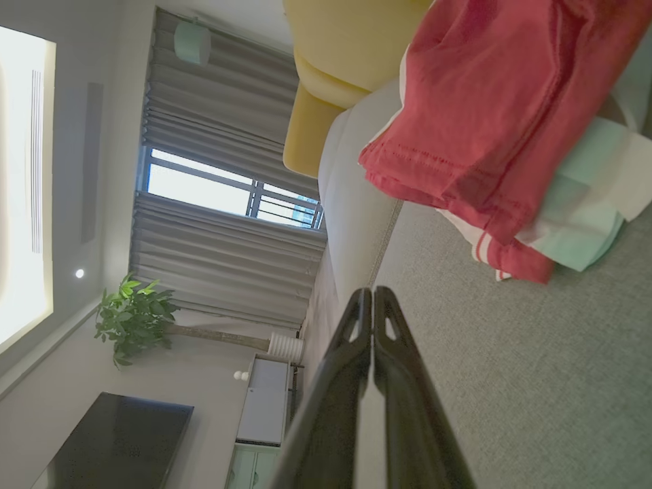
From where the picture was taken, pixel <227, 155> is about 12.0 feet away.
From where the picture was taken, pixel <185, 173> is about 12.7 feet away.
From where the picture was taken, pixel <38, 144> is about 8.5 feet away.
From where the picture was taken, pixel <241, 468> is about 6.9 feet away.
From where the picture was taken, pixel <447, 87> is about 0.5 feet away.
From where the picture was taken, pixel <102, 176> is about 11.7 feet away.
